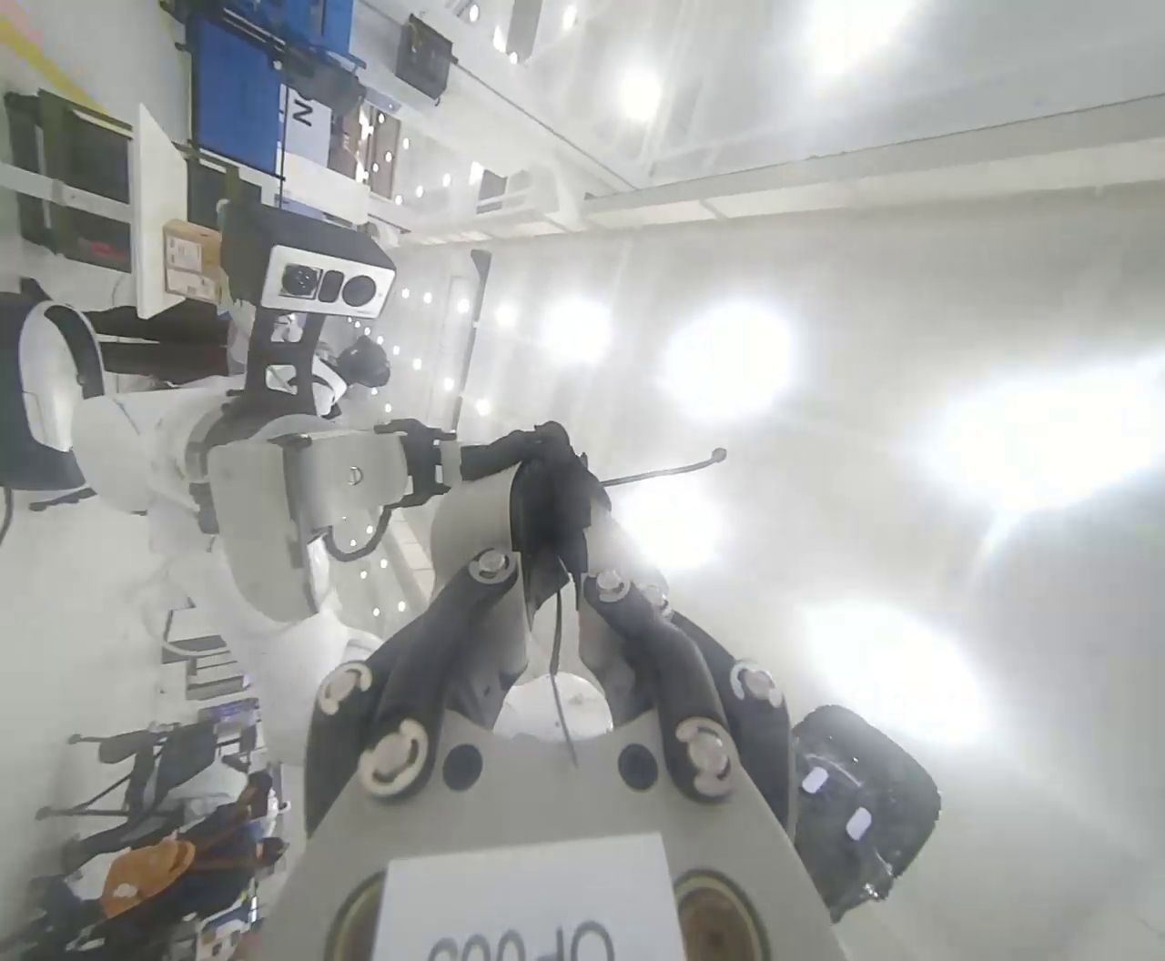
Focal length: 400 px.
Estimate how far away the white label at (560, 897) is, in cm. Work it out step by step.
Actual span ~ 3.4 cm
Opposite edges: (384, 897), (673, 897)
Span in the image = 673 - 384 = 289 px
Depth = focal length * actual span / span in the image = 400 * 3.4 / 289 = 4.7 cm
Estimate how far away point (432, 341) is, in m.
6.919
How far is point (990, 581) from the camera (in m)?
3.210
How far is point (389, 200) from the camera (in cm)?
619.2
